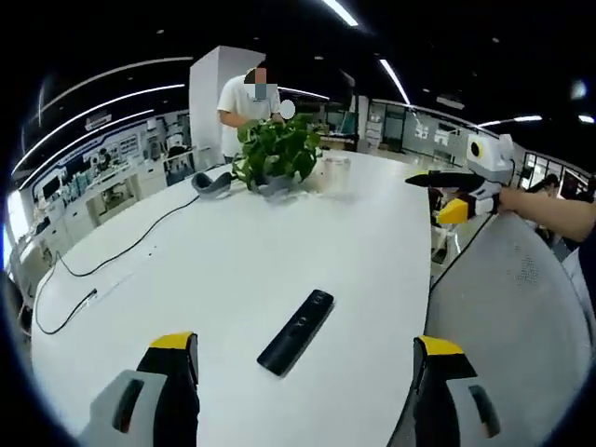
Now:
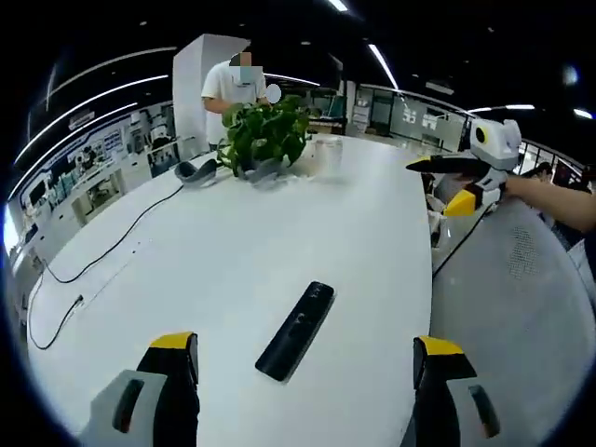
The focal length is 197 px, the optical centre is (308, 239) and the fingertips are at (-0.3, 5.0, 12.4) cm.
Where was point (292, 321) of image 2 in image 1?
[293, 323]
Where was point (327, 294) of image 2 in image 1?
[327, 301]
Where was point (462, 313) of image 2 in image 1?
[457, 321]
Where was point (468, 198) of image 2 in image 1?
[461, 206]
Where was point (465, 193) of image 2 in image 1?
[457, 201]
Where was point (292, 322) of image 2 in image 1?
[294, 324]
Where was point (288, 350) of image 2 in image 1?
[288, 349]
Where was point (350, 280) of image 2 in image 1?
[350, 290]
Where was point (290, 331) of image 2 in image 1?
[291, 332]
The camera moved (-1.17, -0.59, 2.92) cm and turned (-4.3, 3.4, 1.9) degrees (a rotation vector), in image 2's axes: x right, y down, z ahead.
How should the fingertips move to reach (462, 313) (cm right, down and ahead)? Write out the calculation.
In image 1: (457, 321)
Lens distortion: too large to triangulate
Depth by eye ≈ 20.4 cm
Right of the camera ≈ 22.2 cm
Down from the camera ≈ 10.6 cm
From the fingertips = (right, down, depth) - fingertips = (22.2, 10.6, 20.4) - (-0.3, 5.0, 12.4) = (22.5, 5.6, 8.0) cm
Between the fingers? no
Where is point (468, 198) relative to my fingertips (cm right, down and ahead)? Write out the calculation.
In image 1: (461, 206)
Lens distortion: too large to triangulate
Depth by eye ≈ 17.3 cm
Right of the camera ≈ 19.2 cm
Down from the camera ≈ -4.9 cm
From the fingertips = (right, down, depth) - fingertips = (19.2, -4.9, 17.3) - (-0.3, 5.0, 12.4) = (19.5, -9.9, 4.9) cm
Between the fingers? no
